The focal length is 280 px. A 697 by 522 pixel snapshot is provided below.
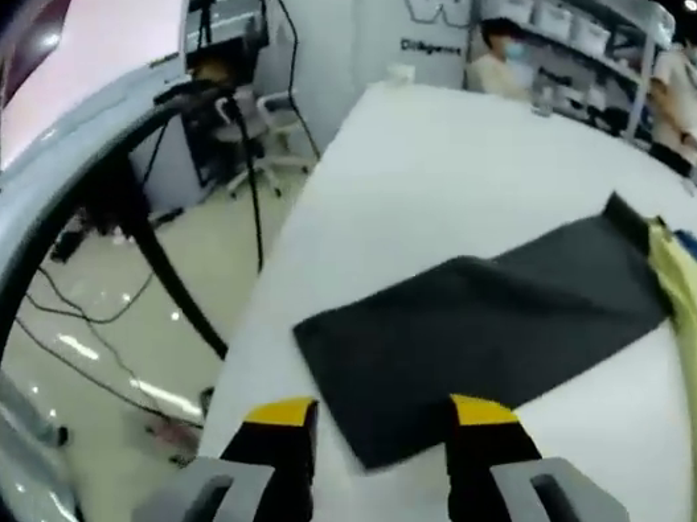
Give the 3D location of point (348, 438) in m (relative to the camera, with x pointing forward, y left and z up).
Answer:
(0.117, 0.002, -0.086)

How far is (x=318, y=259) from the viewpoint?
21.2 centimetres

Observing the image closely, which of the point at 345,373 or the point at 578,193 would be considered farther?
the point at 578,193

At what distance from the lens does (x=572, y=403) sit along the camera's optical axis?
11.0 centimetres

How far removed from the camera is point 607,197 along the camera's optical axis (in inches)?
11.25

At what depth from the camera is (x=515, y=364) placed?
13.2 cm

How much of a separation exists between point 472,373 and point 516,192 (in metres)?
0.240

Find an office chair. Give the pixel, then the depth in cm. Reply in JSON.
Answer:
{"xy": [257, 124], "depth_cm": 151.3}

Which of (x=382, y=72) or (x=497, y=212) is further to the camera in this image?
(x=382, y=72)

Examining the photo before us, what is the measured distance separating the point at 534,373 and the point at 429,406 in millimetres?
68

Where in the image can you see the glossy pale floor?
(109, 316)

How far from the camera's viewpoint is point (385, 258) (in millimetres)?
208

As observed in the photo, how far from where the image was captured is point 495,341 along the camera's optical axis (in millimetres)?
143

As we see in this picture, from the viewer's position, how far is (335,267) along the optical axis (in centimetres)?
20.5

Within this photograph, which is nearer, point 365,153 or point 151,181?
point 365,153

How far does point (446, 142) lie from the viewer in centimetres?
38.6

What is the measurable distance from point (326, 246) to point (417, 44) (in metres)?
2.633

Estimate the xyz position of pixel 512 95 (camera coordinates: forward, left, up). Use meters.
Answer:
(1.049, -0.788, 0.853)

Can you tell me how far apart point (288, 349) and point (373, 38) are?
269.3 cm
